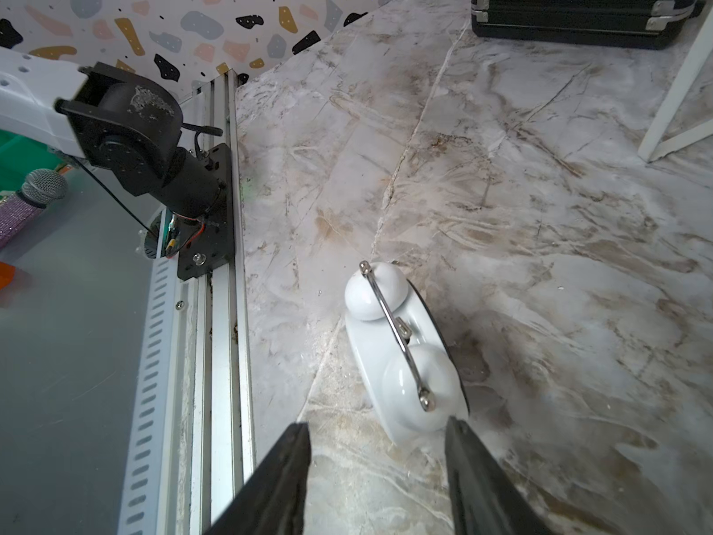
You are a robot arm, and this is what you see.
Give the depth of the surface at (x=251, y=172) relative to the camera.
Roughly 41.5 centimetres from the viewpoint.

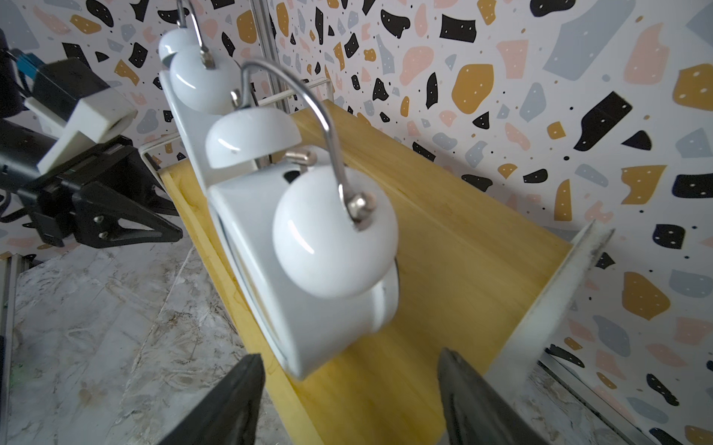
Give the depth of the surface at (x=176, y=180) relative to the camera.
Roughly 22.4 centimetres from the viewpoint.

